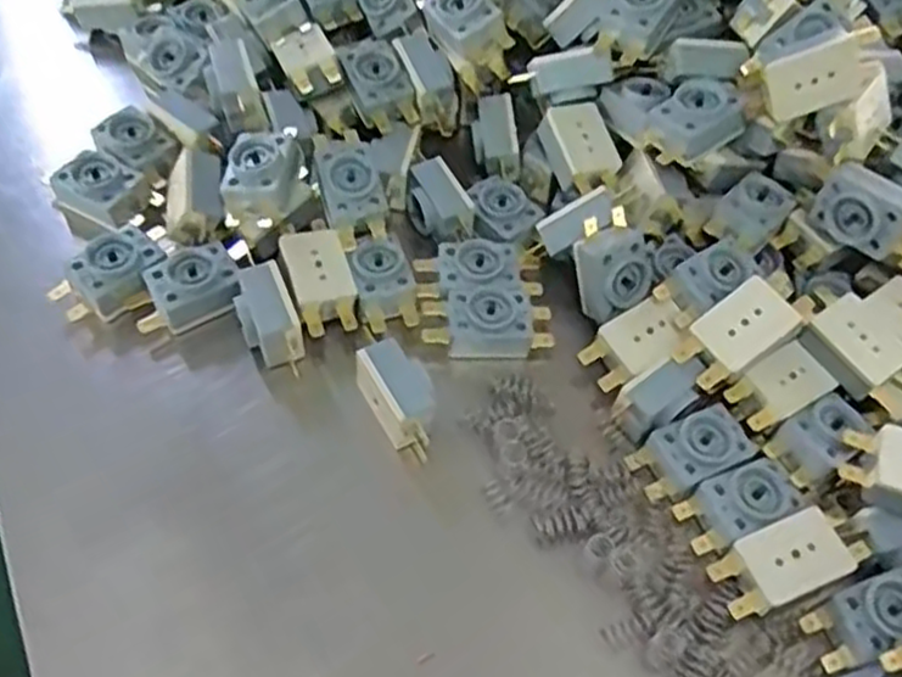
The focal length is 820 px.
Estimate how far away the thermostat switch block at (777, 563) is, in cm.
30.9
